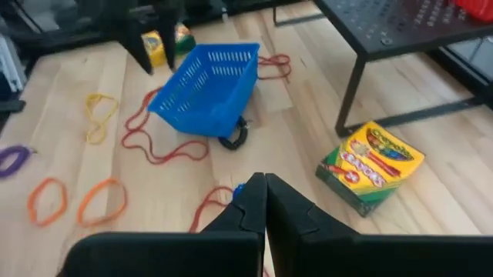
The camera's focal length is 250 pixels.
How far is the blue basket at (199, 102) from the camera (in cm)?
37.6
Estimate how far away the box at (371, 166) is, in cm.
26.4
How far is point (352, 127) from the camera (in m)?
0.34
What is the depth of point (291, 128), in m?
0.35
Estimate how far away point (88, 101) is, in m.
0.43
